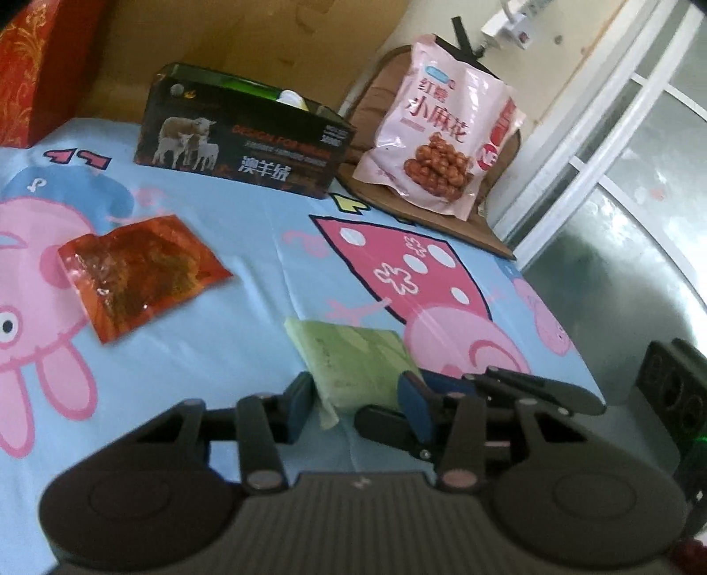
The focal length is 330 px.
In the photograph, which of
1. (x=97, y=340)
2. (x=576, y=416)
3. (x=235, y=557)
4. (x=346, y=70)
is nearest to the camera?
(x=235, y=557)

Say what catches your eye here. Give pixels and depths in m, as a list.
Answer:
- big pink snack bag (442, 133): 0.391 m
- green leaf-print packet (354, 363): 0.157 m
- orange-red snack packet (137, 274): 0.140 m
- cartoon bedsheet (248, 319): 0.176 m
- dark open box (248, 142): 0.254 m

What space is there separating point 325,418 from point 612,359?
0.56 m

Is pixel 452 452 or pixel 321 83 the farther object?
pixel 321 83

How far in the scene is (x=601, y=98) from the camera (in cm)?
44.8

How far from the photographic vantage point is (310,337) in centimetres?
16.1

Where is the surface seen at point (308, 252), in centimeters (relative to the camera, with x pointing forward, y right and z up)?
(24.9, -4.1, 3.9)

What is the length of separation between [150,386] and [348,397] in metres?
0.09

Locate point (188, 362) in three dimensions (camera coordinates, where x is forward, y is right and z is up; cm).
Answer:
(13.9, -8.2, -2.8)

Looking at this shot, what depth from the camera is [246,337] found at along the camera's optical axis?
16.7 centimetres

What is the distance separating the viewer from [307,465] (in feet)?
0.44

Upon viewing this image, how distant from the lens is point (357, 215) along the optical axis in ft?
1.13

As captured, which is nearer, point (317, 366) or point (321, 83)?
point (317, 366)

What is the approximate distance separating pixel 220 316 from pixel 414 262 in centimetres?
21.2

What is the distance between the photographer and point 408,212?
15.84 inches

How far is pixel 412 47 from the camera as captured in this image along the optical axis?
334mm

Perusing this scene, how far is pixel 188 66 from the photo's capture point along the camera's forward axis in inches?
10.13

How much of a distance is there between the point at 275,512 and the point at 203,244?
0.586 ft
